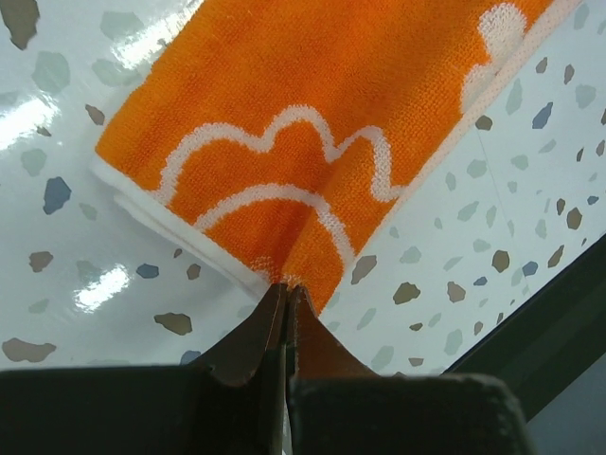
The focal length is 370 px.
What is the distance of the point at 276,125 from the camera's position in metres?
0.158

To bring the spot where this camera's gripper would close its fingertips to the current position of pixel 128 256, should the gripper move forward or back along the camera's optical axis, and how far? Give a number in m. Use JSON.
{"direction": "forward", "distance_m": 0.019}

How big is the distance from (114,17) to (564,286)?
33.7cm

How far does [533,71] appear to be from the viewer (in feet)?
0.717

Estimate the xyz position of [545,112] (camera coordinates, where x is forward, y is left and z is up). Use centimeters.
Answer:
(23.1, -15.0, 7.5)

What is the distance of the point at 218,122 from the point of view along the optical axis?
5.83 inches

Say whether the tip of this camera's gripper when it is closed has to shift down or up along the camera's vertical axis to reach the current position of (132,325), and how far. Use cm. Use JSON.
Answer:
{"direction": "down", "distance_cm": 2.1}

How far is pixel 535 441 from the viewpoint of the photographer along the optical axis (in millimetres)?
336

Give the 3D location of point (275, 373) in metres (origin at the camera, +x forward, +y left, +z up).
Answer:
(0.072, 0.007, -0.028)

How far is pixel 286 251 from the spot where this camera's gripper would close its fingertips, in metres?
0.021

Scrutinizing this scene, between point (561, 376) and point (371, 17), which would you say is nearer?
point (371, 17)

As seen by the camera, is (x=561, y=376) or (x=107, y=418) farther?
(x=561, y=376)

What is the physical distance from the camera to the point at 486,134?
8.64 inches

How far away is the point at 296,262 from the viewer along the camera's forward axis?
0.477ft

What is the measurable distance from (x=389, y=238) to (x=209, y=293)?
0.346 feet

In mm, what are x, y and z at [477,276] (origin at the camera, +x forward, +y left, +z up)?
(252, -115, -31)

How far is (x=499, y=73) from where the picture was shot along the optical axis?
140 mm

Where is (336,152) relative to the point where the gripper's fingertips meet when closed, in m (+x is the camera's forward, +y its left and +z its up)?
(0.017, -0.020, 0.059)

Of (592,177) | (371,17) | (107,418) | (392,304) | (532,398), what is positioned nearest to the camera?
(107,418)

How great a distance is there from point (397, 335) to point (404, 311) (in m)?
0.017

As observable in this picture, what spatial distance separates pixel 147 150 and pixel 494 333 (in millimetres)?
265

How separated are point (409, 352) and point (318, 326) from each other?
0.175 metres

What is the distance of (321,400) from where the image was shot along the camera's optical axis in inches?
1.23

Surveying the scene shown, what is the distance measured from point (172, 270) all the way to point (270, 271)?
0.167ft

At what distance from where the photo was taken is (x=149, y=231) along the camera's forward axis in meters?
0.167

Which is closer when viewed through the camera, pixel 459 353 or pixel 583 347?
pixel 459 353

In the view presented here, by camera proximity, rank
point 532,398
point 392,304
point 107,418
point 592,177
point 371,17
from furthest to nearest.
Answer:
1. point 532,398
2. point 592,177
3. point 392,304
4. point 371,17
5. point 107,418
